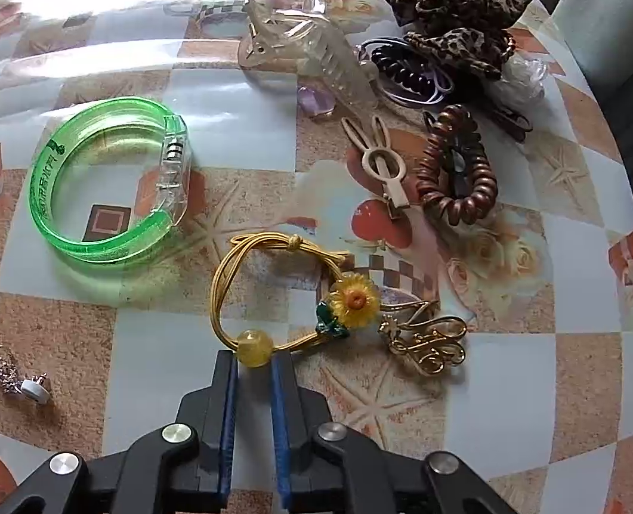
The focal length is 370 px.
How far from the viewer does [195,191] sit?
14.6cm

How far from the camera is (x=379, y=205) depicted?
0.513 feet

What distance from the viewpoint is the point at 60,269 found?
126 millimetres

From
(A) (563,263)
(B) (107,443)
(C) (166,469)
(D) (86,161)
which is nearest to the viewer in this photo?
(C) (166,469)

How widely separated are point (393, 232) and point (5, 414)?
0.185m

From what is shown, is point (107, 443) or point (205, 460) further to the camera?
point (107, 443)

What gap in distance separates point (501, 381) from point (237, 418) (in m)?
0.113

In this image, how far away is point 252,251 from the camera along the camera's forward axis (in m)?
0.141

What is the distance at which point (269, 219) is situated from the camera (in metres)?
0.147

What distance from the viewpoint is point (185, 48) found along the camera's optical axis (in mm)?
173

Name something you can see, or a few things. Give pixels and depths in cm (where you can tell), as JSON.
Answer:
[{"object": "yellow sunflower hair tie", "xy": [296, 293]}, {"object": "leopard scrunchie", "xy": [457, 13], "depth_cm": 16.2}, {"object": "green bangle", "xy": [105, 186]}, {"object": "coil tie", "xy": [457, 173]}, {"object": "gold brooch", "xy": [426, 340], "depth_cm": 13.7}]

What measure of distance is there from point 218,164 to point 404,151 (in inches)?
3.40

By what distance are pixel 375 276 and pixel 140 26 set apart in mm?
200

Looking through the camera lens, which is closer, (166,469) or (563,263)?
(166,469)

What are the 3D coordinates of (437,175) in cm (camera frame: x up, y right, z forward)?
(3.6, 5.5, 15.5)

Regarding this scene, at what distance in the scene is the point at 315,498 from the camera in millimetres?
66

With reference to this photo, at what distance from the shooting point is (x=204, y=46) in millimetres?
174

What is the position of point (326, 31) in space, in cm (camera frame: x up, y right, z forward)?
(10.7, 0.9, 15.2)
